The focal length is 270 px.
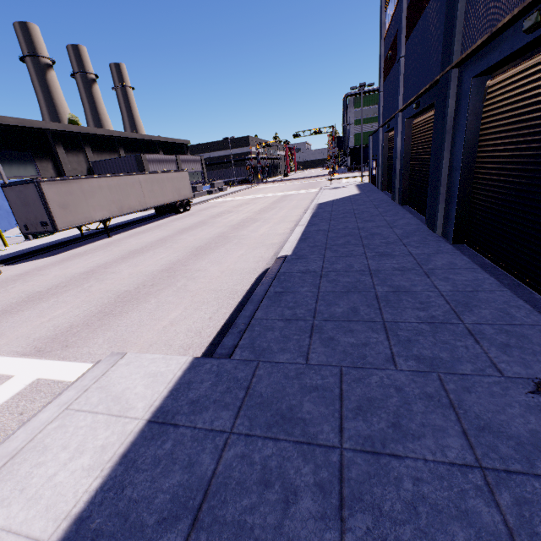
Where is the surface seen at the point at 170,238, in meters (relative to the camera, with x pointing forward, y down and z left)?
(15.66, -1.84, 5.80)

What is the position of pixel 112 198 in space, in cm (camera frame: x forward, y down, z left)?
(1856, -496, 1082)

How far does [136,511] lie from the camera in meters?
2.50

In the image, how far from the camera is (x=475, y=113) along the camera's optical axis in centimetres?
728

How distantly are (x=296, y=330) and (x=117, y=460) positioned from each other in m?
3.09

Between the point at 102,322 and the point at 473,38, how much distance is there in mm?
11822

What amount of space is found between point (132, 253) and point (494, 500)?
14.4 metres

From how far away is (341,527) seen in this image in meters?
2.22

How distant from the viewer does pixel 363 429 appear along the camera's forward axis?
9.81 ft

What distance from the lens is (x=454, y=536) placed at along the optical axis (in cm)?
209

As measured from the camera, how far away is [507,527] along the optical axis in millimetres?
2096

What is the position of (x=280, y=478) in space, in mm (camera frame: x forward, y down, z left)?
(2629, 2017, -94)

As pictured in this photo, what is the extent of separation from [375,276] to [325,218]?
27.1ft

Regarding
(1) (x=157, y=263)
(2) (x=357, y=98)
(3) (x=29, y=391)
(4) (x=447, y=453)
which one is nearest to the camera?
(4) (x=447, y=453)

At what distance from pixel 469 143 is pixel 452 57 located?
2605 mm

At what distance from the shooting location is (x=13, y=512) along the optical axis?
103 inches

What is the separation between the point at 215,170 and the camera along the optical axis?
6556 centimetres

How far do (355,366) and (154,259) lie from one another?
10.2 m

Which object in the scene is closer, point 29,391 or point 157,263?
point 29,391

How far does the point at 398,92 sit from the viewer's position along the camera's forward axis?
1476cm

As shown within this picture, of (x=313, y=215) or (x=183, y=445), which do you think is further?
(x=313, y=215)

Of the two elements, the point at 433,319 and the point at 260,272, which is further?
the point at 260,272

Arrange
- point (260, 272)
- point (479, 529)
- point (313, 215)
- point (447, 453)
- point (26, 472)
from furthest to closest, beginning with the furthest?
1. point (313, 215)
2. point (260, 272)
3. point (26, 472)
4. point (447, 453)
5. point (479, 529)
